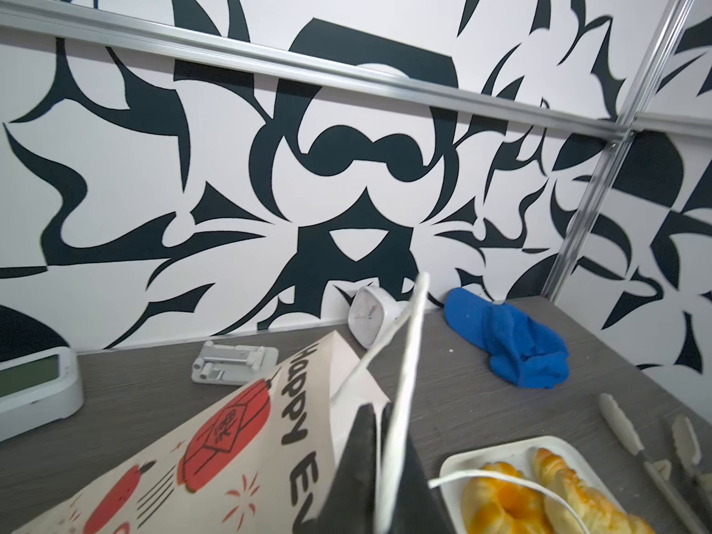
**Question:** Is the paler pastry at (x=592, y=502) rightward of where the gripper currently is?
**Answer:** yes

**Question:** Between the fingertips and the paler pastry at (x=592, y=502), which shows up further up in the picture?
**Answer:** In the picture, the fingertips appear further up.

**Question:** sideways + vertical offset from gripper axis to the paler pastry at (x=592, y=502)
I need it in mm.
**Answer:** Shift 207 millimeters to the right and 246 millimeters down.

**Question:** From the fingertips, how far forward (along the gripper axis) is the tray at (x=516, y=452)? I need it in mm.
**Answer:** That'd be 197 millimeters.

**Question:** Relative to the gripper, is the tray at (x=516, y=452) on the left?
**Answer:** no

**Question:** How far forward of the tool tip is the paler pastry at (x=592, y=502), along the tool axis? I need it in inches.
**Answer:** Roughly 3.7 inches ahead of the tips.

